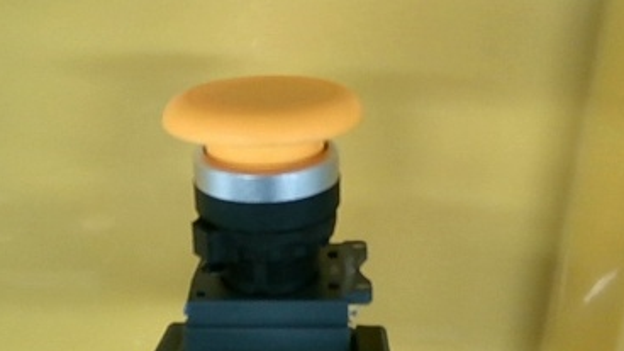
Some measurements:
Q: Length of the orange-yellow-capped button located at 256,122?
A: 3.9 cm
Q: Let me know the depth of the orange-yellow-capped button located at 256,122.
A: 12.6 cm
